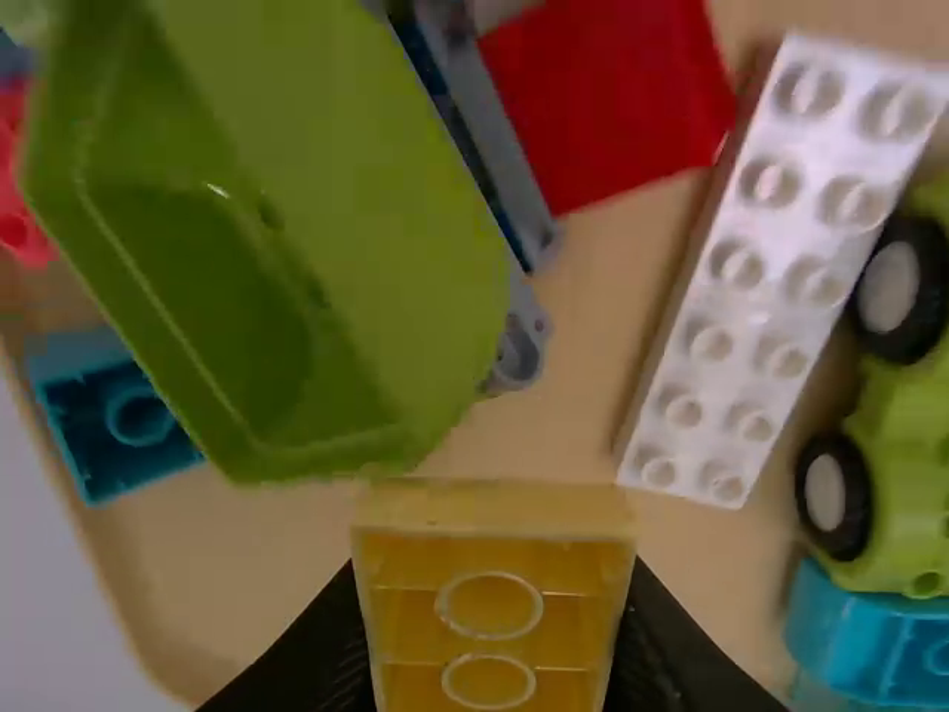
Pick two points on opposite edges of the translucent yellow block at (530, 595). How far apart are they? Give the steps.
Actual span ≈ 3.2 cm
Opposite edges: (358, 595), (626, 595)
Apparent span = 626 − 358 = 268 px
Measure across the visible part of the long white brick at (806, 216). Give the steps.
Actual span ≈ 9.4 cm
Opposite edges: (691, 500), (873, 55)
Apparent span = √((873 − 691)² + (500 − 55)²) = 481 px
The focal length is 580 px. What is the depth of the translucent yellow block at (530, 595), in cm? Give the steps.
Depth = focal length × actual span / apparent span = 580 × 3.2 / 268 = 6.9 cm
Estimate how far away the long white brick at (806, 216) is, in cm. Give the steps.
Depth = focal length × actual span / apparent span = 580 × 9.4 / 481 = 11.3 cm
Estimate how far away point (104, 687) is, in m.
0.206
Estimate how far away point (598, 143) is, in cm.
10.6
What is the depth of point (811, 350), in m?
0.117
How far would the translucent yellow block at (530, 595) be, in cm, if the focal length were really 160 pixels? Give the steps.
Depth = focal length × actual span / apparent span = 160 × 3.2 / 268 = 1.9 cm
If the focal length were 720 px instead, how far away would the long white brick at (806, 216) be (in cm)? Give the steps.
Depth = focal length × actual span / apparent span = 720 × 9.4 / 481 = 14.1 cm
